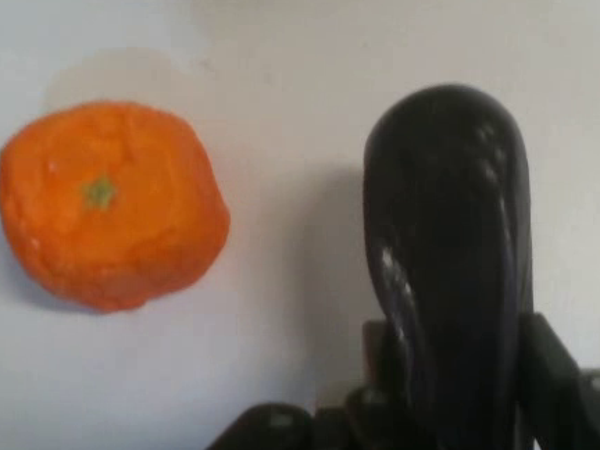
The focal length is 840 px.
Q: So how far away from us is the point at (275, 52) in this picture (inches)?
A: I'd estimate 10.9 inches.
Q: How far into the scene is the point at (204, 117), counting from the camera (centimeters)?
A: Depth: 27.4 centimeters.
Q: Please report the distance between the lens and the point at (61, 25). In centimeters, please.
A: The camera is 28.0 centimeters from the point at (61, 25).
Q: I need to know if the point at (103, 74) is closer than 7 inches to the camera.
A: No
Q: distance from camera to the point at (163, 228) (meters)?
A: 0.221 meters from the camera.
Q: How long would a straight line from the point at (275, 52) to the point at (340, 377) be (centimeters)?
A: They're about 10.8 centimeters apart.
